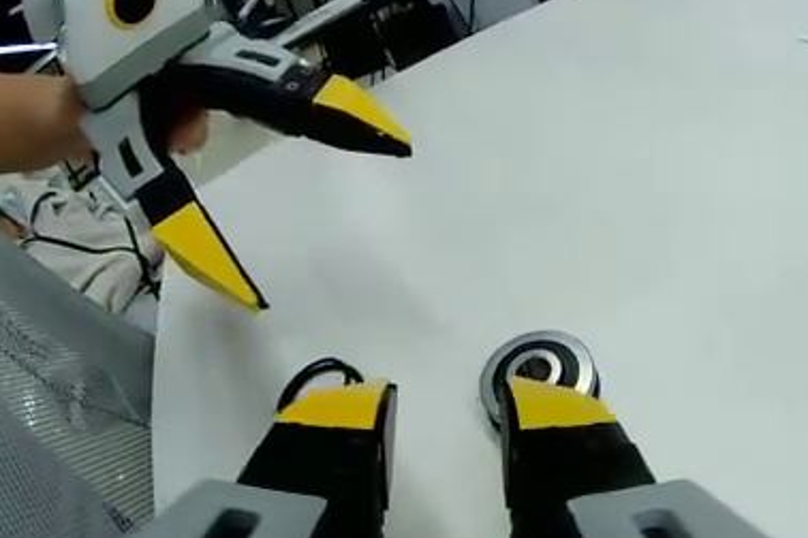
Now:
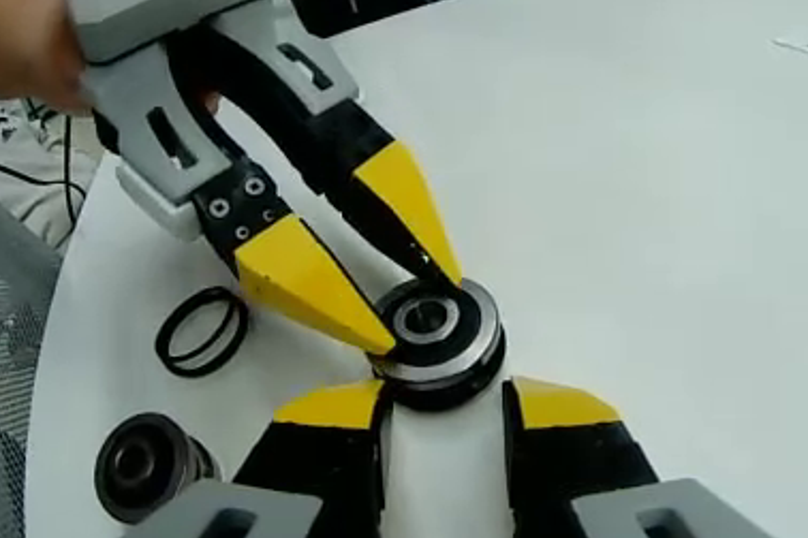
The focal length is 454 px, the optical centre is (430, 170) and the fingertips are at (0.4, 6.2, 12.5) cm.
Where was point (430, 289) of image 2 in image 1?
[531, 344]
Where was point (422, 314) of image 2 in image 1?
[529, 366]
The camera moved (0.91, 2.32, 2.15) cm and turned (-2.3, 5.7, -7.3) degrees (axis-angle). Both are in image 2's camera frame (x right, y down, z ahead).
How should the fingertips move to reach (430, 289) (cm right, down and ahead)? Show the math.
Same point in image 1: (531, 344)
Lens distortion: too large to triangulate
Depth by eye ≈ 13.7 cm
Right of the camera = (x - centre x) · depth / focal length = (430 - 430) · 13.7 / 454 = 0.0 cm
Down from the camera = (y - centre y) · depth / focal length = (289 - 170) · 13.7 / 454 = 3.6 cm
From the fingertips = (right, down, depth) - fingertips = (0.0, 3.6, 13.7) - (0.4, 6.2, 12.5) = (-0.4, -2.6, 1.2) cm
Is that point where the fingertips would close? no
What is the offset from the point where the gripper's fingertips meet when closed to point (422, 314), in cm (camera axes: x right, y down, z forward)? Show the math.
Same point in image 1: (529, 366)
Lens distortion: too large to triangulate
Depth by eye ≈ 13.1 cm
Right of the camera ≈ -0.3 cm
Down from the camera ≈ 4.3 cm
From the fingertips = (right, down, depth) - fingertips = (-0.3, 4.3, 13.1) - (0.4, 6.2, 12.5) = (-0.7, -1.9, 0.6) cm
Is that point where the fingertips would close? no
